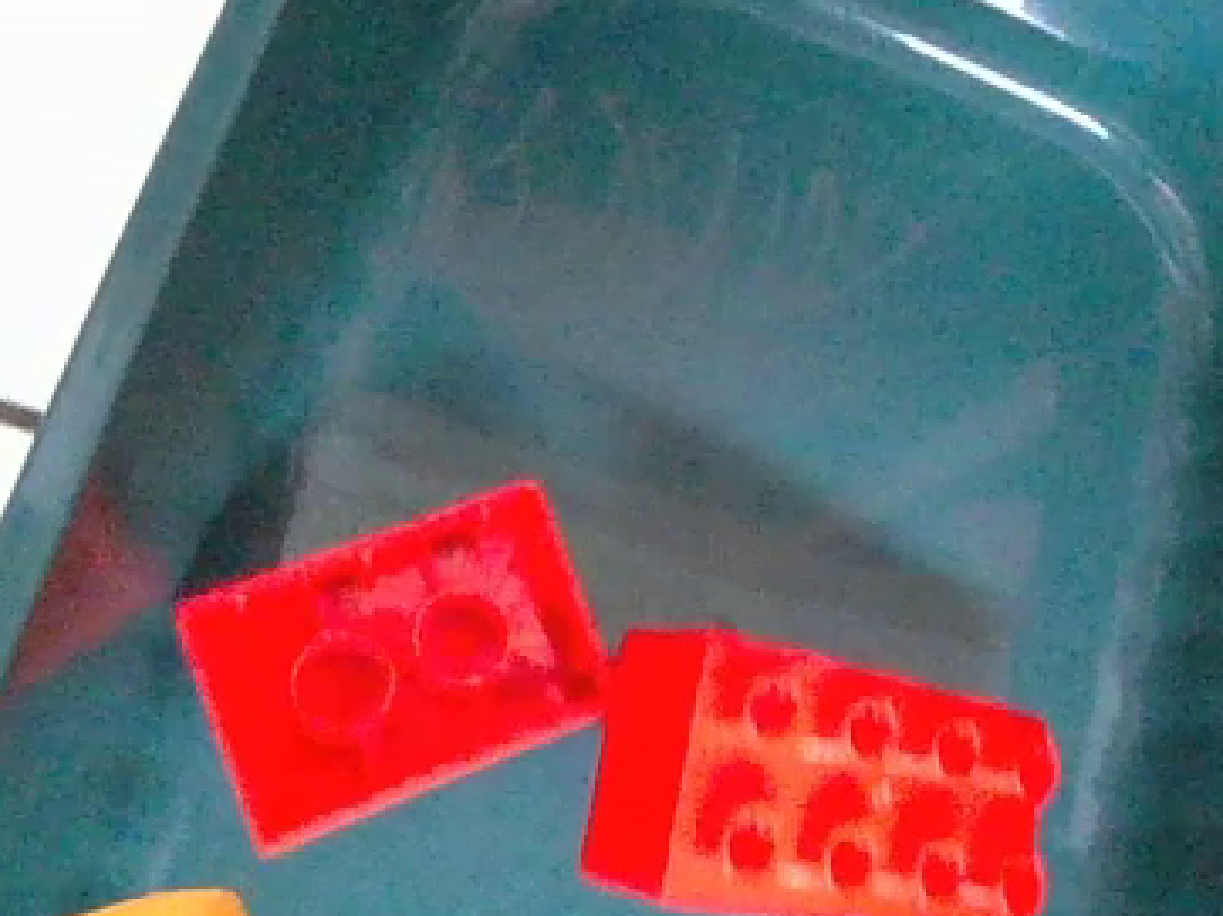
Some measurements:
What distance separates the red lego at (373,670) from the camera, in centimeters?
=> 16.7
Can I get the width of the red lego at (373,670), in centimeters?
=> 3.2
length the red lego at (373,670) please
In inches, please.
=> 1.9
